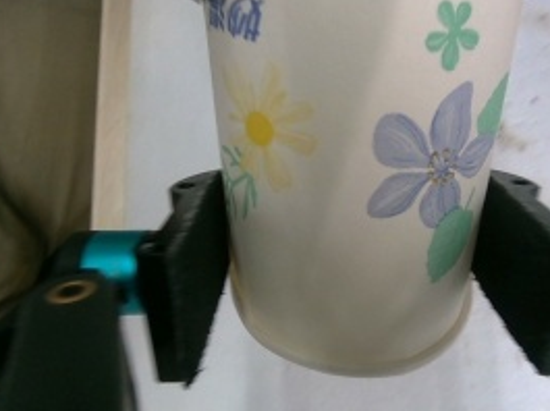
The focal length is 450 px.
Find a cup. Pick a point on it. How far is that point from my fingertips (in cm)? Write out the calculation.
Where the fingertips would meet: at (348, 254), depth ≈ 11.2 cm
Cup: at (360, 65), depth ≈ 6.9 cm
Forward = object depth − fingertip depth = 6.9 − 11.2 = -4.3 cm
Right of the fingertips ≈ -0.2 cm
Down from the fingertips ≈ -3.1 cm
Distance = √(forward² + right² + down²) = √((-4.3)² + (-0.2)² + (-3.1)²) = 5.3 cm
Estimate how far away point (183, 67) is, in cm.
20.7
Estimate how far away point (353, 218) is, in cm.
8.1
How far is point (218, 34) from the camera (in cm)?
7.7
